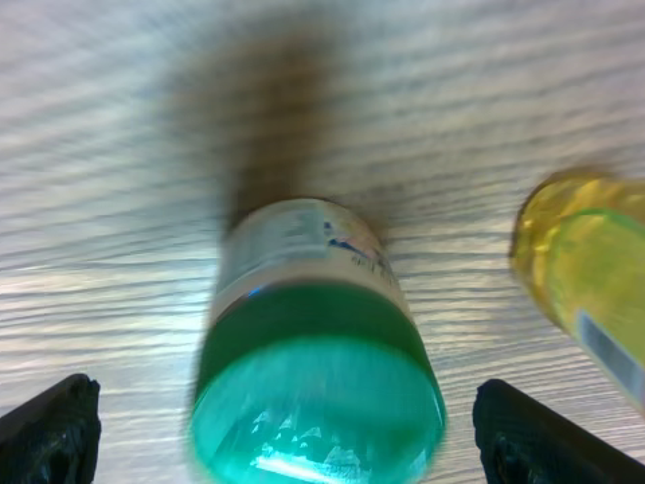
- Does the yellow bottle have to move left or right to be centred horizontally in the picture?
= left
- Would a 0.09 m forward shift leave the gripper's fingertips beyond the printed label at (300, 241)?
= yes
- In this image, would the yellow bottle be right or left of the printed label?
= right
- The green lid doesn't move. Which way, right or left, does the yellow bottle need to travel in the image to reach it?
= left
- Say the robot moves its gripper 0.03 m forward in the direction it's pointing. Would the fingertips end up short of where they'd be level with the yellow bottle?
= yes
